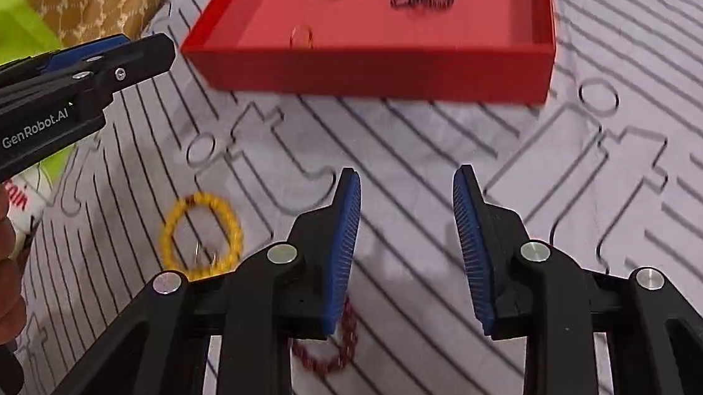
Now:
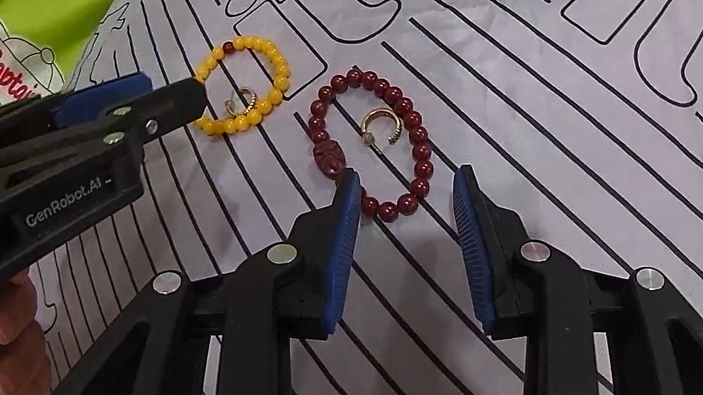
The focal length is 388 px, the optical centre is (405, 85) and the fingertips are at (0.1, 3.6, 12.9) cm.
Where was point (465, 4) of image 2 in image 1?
[394, 181]
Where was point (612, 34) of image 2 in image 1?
[531, 213]
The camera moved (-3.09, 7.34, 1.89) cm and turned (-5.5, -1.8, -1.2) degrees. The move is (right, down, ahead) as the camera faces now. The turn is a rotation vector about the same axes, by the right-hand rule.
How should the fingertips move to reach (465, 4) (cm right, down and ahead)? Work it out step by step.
In image 1: (394, 181)
Lens distortion: small
Without the rotation = (394, 181) rotated by (5.5, 1.8, 1.2) degrees = (405, 142)
Shift in y = 142 − 4 = 138 px
Pixels from centre = 142 − 85 = 57 px
Depth = (focal length × move down − pixels from centre × move ahead) ÷ shift = (388 × 7.34 − 57 × 1.89) ÷ 138 = (2847.92 − 107.73) ÷ 138 = 2740.19 ÷ 138 = 19.9 cm
Right of the camera = (x − centre x) × depth ÷ focal length = (465 − 405) × 19.9 ÷ 388 = 3.1 cm
Down from the camera = (y − centre y) × depth ÷ focal length = (4 − 85) × 19.9 ÷ 388 = -4.2 cm
From the fingertips = (right, down, depth) − fingertips = (3.1, -4.2, 19.9) − (0.1, 3.6, 12.9) = (3.0, -7.8, 7.0) cm
Between the fingers? no
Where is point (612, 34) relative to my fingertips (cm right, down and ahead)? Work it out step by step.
In image 1: (531, 213)
Lens distortion: too large to triangulate
Depth ≈ 16.7 cm
Right of the camera ≈ 10.0 cm
Down from the camera ≈ -2.5 cm
From the fingertips = (right, down, depth) − fingertips = (10.0, -2.5, 16.7) − (0.1, 3.6, 12.9) = (9.9, -6.1, 3.8) cm
Between the fingers? no
